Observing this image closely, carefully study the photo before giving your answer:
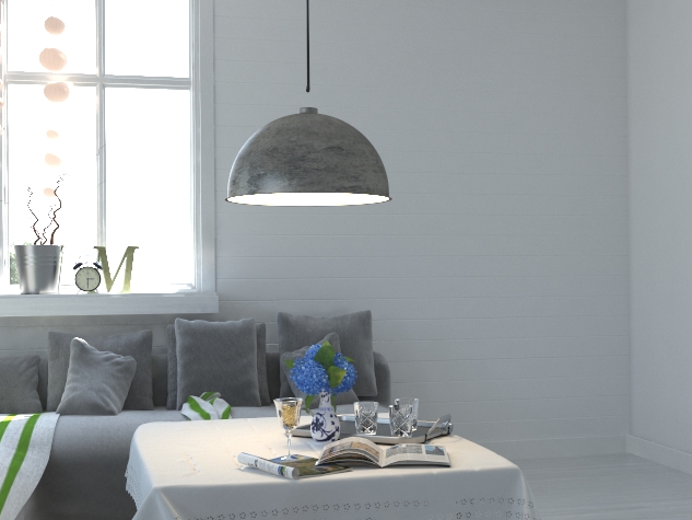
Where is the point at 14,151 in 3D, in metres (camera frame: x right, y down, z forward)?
(-2.16, -0.71, 6.38)

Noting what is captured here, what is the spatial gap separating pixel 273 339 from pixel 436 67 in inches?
88.5

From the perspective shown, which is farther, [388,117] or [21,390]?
[388,117]

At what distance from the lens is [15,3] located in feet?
21.0

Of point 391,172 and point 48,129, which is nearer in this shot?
point 48,129

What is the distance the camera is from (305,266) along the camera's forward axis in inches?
263

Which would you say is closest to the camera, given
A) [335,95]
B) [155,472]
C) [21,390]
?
[155,472]

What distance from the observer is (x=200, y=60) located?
258 inches

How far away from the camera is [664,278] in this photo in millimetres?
6679

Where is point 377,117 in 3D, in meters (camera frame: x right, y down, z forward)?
(0.22, -1.00, 6.82)

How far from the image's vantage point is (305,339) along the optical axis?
243 inches

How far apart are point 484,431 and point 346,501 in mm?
4249

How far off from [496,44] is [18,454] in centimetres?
430

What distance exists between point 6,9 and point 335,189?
408cm

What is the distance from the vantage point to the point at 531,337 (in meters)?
7.02

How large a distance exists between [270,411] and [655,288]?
292 centimetres

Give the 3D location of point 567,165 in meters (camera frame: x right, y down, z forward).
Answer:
(1.63, -0.69, 7.10)

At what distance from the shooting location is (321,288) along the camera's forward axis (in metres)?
6.71

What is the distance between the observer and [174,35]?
661cm

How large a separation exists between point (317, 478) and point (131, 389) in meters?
3.28

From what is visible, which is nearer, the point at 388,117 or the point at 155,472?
the point at 155,472

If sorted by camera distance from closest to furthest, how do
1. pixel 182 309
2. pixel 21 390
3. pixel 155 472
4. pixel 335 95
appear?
pixel 155 472, pixel 21 390, pixel 182 309, pixel 335 95

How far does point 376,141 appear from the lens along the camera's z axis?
681cm
